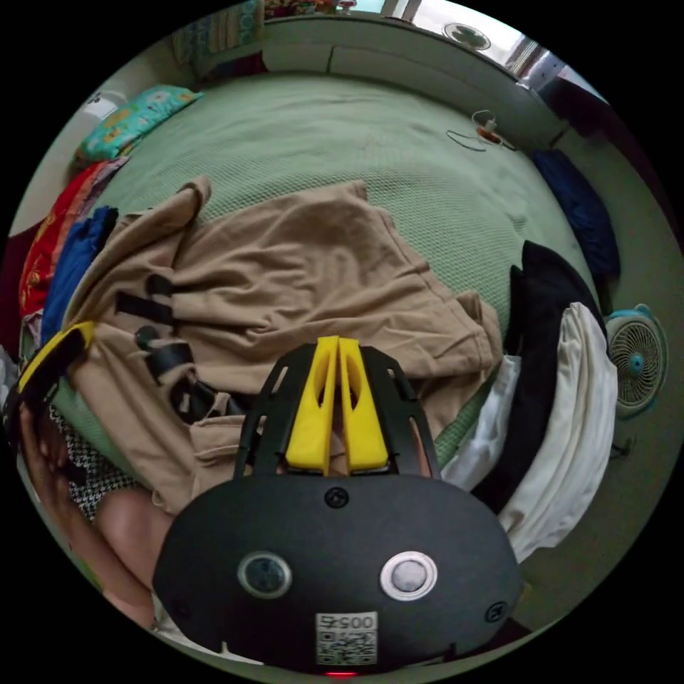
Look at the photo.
> What's the camera's distance to the spot at (x=214, y=287)?
about 20.1 cm
> If I'm looking through this camera, how far away is the spot at (x=346, y=310)?
about 20.9 cm
> Camera-to-spot at (x=314, y=193) range?
about 22.2 cm
> Camera distance of the spot at (x=279, y=247)?
about 21.3 cm
> Work out which of the spot at (x=460, y=279) and the spot at (x=491, y=461) is closer to the camera.
the spot at (x=491, y=461)
> How far back from the lens is the spot at (x=415, y=311)?
about 21.3 cm
> How far is the spot at (x=460, y=279) from the spot at (x=491, y=461)?
about 22.7 cm
> Between the spot at (x=279, y=247) and the spot at (x=314, y=193), what's the distance?
about 9.7 cm
